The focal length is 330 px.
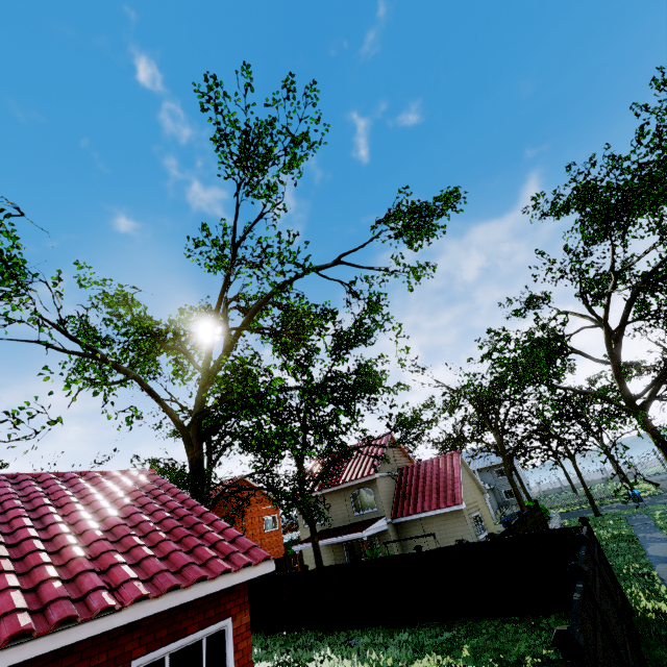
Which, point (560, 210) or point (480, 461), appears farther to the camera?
point (480, 461)

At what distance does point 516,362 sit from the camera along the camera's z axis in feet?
40.0

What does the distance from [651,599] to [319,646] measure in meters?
11.7

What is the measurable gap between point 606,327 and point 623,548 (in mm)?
11427

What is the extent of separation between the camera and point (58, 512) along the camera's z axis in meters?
7.55

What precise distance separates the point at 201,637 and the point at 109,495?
446cm

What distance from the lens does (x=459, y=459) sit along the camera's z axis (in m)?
24.7

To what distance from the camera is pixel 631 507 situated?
28.5m

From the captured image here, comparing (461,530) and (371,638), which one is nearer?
(371,638)

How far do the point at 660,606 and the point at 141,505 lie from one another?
604 inches

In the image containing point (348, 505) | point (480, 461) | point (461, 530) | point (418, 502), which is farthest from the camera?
point (480, 461)

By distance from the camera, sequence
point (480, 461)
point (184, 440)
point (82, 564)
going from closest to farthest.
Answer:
point (82, 564) → point (184, 440) → point (480, 461)

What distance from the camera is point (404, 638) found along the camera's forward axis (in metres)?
12.0

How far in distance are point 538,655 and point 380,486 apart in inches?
641

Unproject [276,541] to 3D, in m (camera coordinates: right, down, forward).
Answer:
(-5.83, 21.33, 34.22)

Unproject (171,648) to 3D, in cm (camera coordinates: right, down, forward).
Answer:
(-291, 567, 600)

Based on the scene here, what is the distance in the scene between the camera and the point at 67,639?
4645 millimetres

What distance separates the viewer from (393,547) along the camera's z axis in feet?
73.1

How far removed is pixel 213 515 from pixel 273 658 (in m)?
9.11

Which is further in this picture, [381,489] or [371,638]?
[381,489]

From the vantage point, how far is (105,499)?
28.5ft

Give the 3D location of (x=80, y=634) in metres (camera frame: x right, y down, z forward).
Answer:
(-3.61, 4.30, 4.77)

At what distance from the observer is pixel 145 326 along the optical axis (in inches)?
801
